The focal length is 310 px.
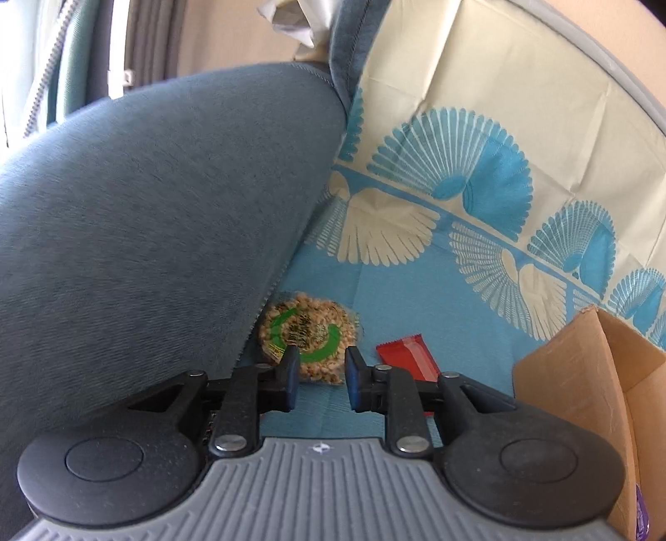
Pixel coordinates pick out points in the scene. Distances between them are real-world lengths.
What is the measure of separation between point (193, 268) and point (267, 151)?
108 millimetres

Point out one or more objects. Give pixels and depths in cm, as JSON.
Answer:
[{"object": "sofa cushion", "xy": [145, 229], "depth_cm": 10.2}, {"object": "round peanut cake", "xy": [308, 337], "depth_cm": 23.9}, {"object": "small red packet", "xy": [410, 357], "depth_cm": 27.4}]

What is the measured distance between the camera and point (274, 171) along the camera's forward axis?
0.189 meters

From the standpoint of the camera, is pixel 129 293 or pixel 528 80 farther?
pixel 528 80

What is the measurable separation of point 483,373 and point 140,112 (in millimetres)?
379

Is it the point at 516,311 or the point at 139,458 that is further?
the point at 516,311

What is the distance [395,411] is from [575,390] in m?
0.256

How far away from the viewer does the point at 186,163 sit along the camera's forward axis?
13.1cm

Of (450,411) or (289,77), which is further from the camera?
(289,77)

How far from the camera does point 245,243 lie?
15.3 centimetres

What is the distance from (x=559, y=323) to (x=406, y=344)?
0.331 metres

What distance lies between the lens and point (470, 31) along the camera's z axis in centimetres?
31.1

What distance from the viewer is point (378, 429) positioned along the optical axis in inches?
8.89

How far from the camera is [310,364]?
224mm

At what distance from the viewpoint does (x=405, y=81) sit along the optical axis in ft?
1.180

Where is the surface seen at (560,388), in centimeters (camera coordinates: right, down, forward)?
(23.1, 10.8, 22.0)

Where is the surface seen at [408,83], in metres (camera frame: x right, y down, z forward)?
(0.119, -0.273, 0.360)

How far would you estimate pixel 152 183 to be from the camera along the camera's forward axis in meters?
0.112
